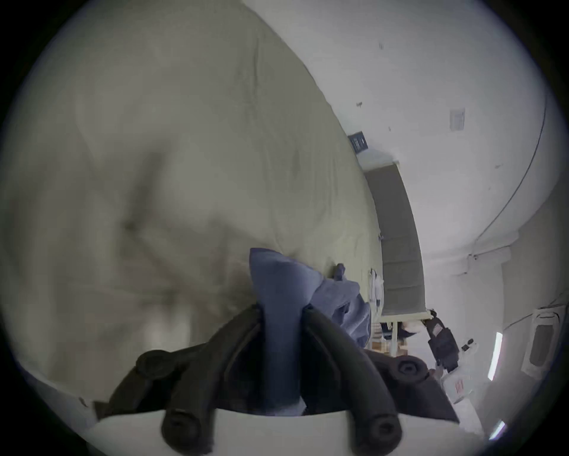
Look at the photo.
### is pixel 276,190 further away than 6 inches from cam
Reply YES or NO.
YES.

### What's the z-distance of pixel 155,308 from the camera? Report lengths in inches. Digits only.
3.3

### Quick one: depth of pixel 375,207? Report lengths in inches. Digits only.
43.5

### how far is pixel 276,190 from pixel 340,141 in real life
Report lengths in inches. Digits only.
26.1

### How far apart are pixel 318,179 and pixel 155,308 in real space, point to point? Report lengths in inches. Digits only.
13.7

